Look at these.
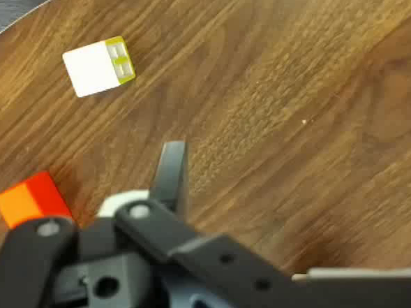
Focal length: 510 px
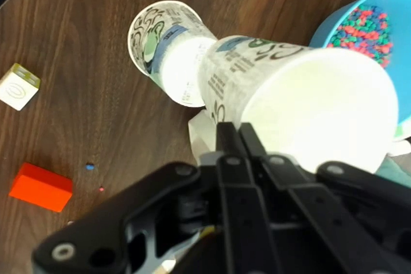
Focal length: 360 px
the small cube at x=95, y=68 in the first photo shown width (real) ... 0.040m
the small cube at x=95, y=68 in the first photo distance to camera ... 0.325m
